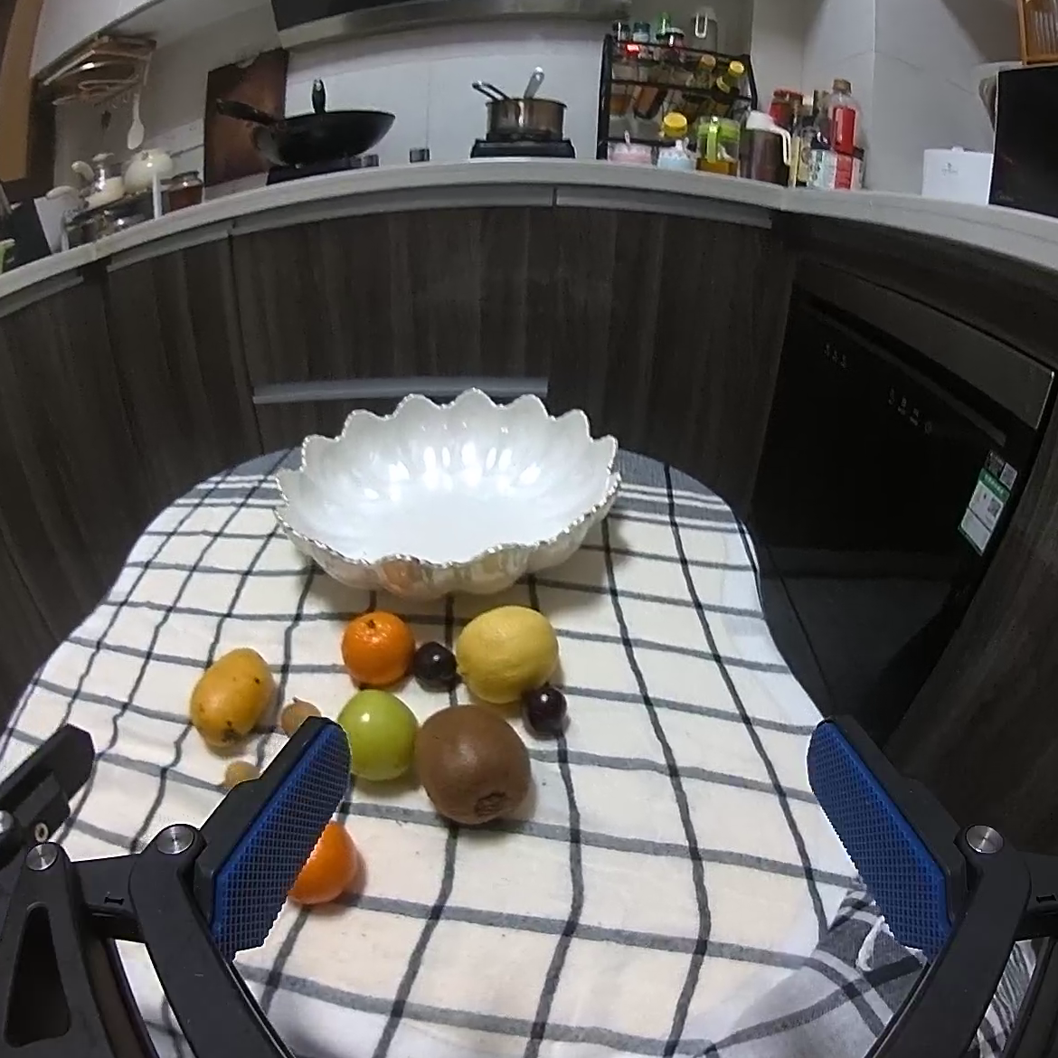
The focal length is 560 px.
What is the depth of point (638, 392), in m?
0.962
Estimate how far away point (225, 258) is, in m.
0.763
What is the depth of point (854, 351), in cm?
61.8
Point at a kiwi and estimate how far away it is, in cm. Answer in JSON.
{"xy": [471, 765], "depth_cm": 24.0}
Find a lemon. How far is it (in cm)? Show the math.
Position in the image: (506, 651)
Edge pixels: (461, 675), (553, 629)
Apparent size = sqrt((553 - 461)^2 + (675 - 629)^2) = 103 px
Physical size ≈ 6.0 cm
Distance from the camera = focal length * physical size / apparent size = 560 * 6.0 / 103 = 32.6 cm
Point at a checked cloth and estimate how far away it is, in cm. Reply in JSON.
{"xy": [672, 932], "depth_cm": 21.4}
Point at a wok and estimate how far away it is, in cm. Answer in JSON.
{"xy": [321, 136], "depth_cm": 79.9}
